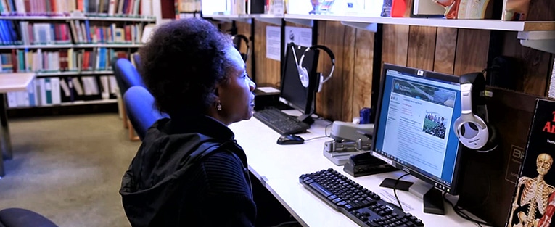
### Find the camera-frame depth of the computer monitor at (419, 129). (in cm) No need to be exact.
roughly 186 cm

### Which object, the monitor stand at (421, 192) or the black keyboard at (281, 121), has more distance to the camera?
the black keyboard

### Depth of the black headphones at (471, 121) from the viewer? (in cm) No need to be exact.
roughly 164 cm

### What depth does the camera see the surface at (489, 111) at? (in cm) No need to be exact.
roughly 171 cm

